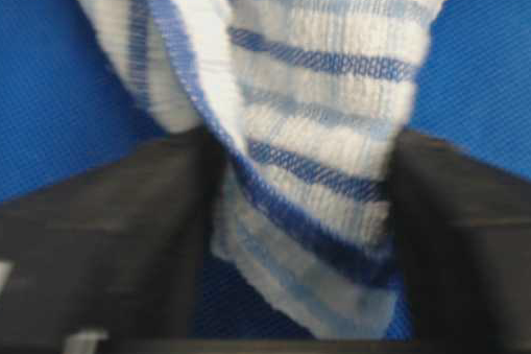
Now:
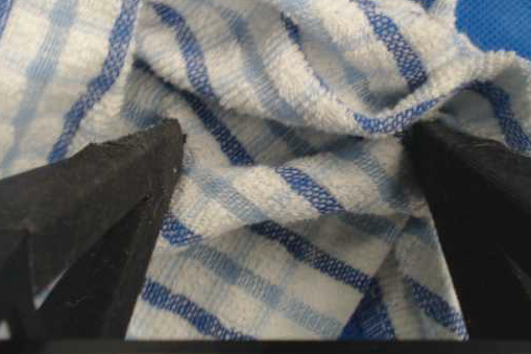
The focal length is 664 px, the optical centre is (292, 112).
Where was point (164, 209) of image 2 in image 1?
moved
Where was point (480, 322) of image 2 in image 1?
on the gripper
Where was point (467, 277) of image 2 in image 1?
on the gripper
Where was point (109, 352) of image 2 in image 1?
on the gripper
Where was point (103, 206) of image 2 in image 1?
on the gripper
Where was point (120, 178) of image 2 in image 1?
on the gripper
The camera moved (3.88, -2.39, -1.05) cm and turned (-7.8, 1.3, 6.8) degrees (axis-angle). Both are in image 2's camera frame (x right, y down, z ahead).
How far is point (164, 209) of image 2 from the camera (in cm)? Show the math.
In image 1: it moved, so can't triangulate
Depth ≈ 14.4 cm
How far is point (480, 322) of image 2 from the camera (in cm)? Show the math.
In image 1: it moves with the camera, so can't triangulate
Depth ≈ 12.3 cm
